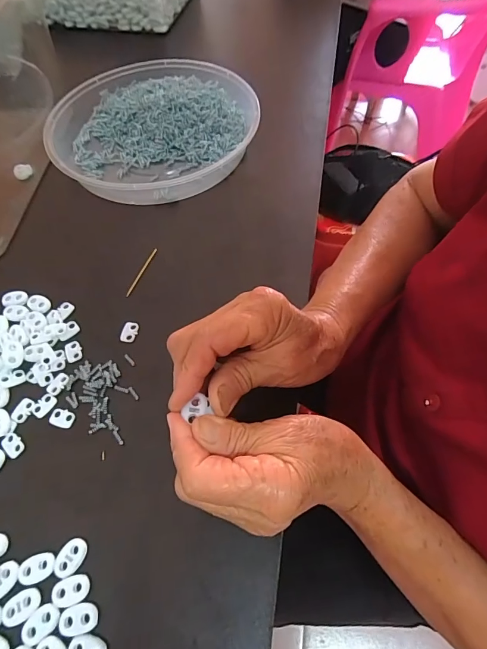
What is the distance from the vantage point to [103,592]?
23.6cm

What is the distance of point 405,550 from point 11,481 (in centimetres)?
26.9

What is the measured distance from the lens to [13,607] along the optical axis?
9.11 inches

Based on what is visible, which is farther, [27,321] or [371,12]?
[371,12]

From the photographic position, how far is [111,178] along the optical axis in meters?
0.43

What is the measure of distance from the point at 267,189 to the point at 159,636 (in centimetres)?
39.2

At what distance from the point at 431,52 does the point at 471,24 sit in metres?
0.12

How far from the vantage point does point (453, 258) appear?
0.841 ft

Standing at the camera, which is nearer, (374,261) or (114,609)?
(114,609)

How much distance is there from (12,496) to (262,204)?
33.8 centimetres

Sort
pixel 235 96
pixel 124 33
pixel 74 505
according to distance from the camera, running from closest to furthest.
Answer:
1. pixel 74 505
2. pixel 235 96
3. pixel 124 33

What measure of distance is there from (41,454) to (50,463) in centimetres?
1.2

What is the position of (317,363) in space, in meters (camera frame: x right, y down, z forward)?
(0.047, 0.025, 0.239)

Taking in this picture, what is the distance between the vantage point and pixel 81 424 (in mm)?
289

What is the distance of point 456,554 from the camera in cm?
23.7

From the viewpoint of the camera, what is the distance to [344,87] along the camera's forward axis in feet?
3.46

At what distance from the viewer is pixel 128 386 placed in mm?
303

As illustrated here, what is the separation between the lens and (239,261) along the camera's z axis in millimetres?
371

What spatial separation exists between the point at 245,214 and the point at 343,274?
0.475 ft

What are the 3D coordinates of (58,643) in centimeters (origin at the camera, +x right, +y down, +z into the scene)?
(-10.8, 18.7, 22.1)

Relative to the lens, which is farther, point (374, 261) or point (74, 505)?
point (374, 261)

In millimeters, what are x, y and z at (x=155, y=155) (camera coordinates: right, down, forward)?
(-102, -195, 437)

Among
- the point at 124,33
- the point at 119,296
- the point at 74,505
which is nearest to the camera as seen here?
the point at 74,505
